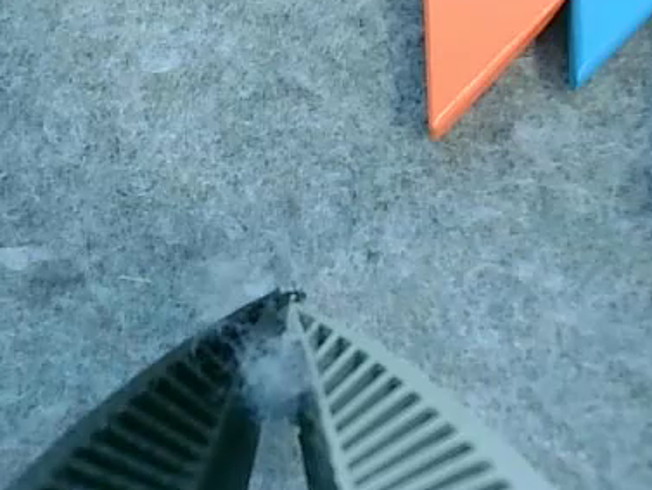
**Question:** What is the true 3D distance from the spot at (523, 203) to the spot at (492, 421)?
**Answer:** ~1.5 in

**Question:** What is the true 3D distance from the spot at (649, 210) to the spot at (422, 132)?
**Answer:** ~1.6 in

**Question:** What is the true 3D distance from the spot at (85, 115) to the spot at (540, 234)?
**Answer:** ~3.5 in

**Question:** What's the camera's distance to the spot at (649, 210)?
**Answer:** ~5.3 in

